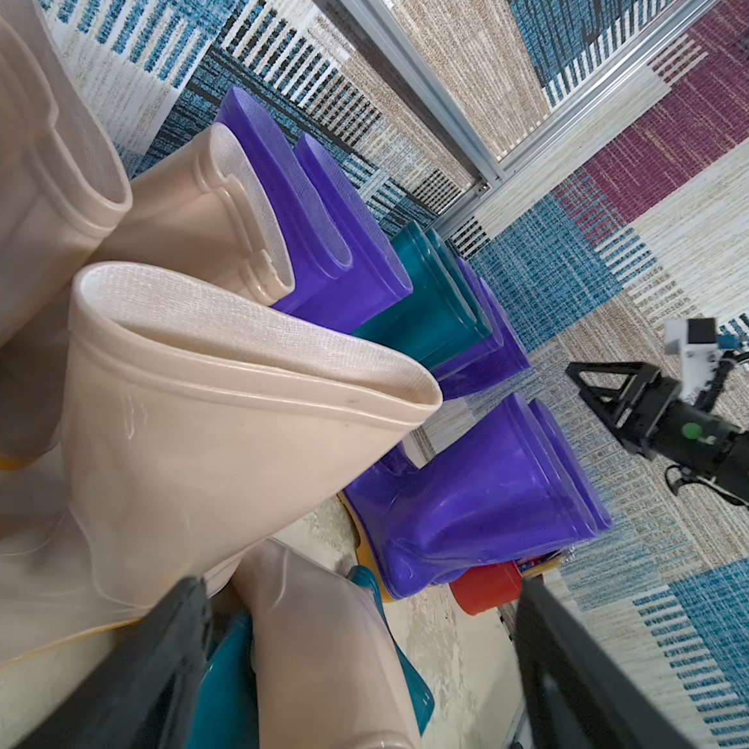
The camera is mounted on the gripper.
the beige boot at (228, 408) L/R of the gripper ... left
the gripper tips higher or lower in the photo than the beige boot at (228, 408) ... lower
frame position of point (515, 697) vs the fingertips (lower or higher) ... lower
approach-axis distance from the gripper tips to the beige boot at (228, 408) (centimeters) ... 7.5
